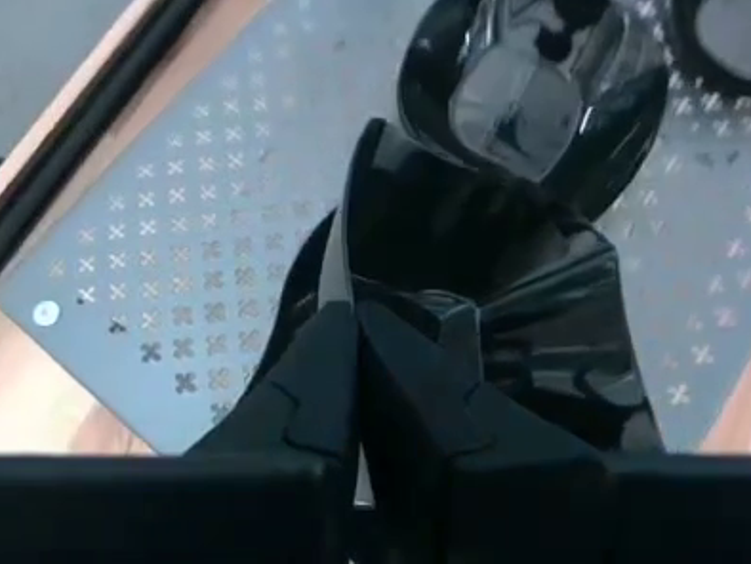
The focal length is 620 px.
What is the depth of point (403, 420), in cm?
7.4
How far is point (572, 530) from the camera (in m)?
0.038
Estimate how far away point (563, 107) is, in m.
0.211
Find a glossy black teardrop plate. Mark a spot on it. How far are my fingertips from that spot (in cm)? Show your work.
Where the fingertips would meet: pixel (356, 335), depth ~ 11.0 cm
Glossy black teardrop plate: pixel (534, 69), depth ~ 21.5 cm
Forward = object depth - fingertip depth = 21.5 - 11.0 = 10.5 cm
Right of the fingertips ~ 7.2 cm
Down from the fingertips ~ -7.4 cm
Straight-line distance = sqrt(forward**2 + right**2 + down**2) = sqrt(10.5**2 + 7.2**2 + (-7.4)**2) = 14.7 cm
